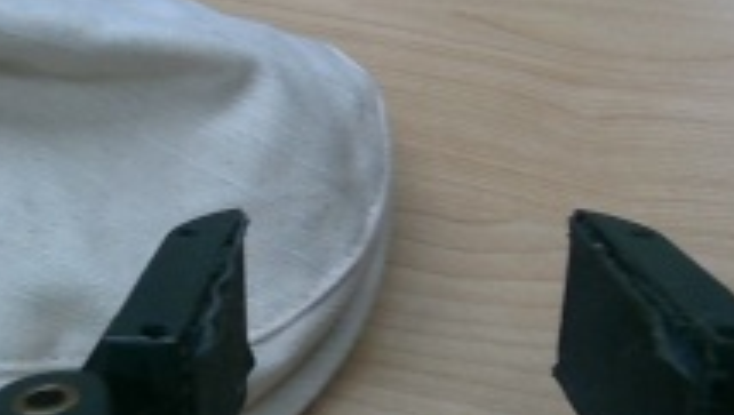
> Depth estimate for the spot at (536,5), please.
Approx. 27.1 cm
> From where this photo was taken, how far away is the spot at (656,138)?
Approx. 22.1 cm
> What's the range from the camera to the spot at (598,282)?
Approx. 8.8 cm
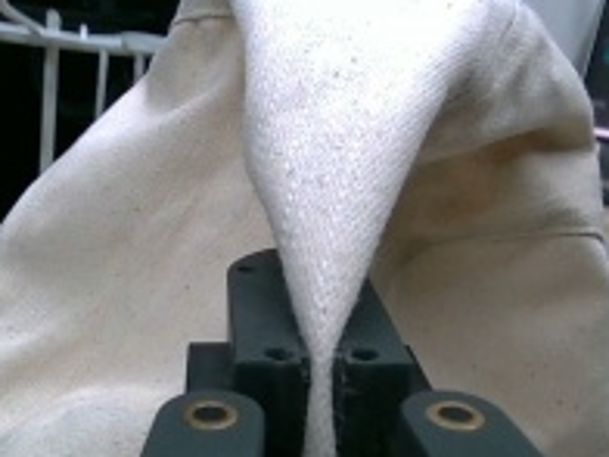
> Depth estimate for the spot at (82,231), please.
Approx. 16.9 cm
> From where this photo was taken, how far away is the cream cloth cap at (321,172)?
Approx. 9.4 cm
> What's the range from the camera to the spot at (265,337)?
Approx. 8.5 cm
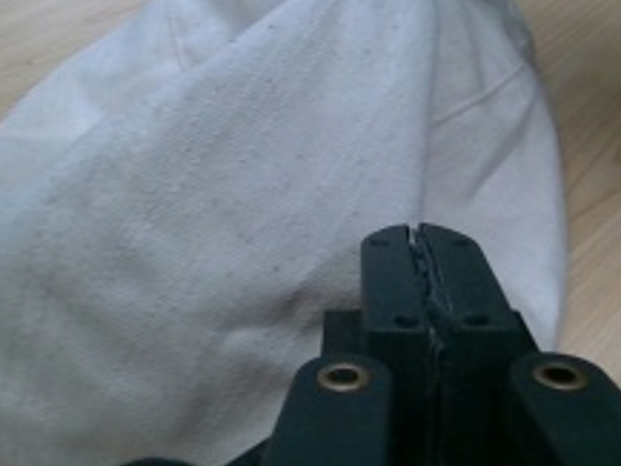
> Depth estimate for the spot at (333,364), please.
Approx. 7.5 cm
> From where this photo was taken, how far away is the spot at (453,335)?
Approx. 7.8 cm
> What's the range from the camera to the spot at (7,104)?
Approx. 26.0 cm
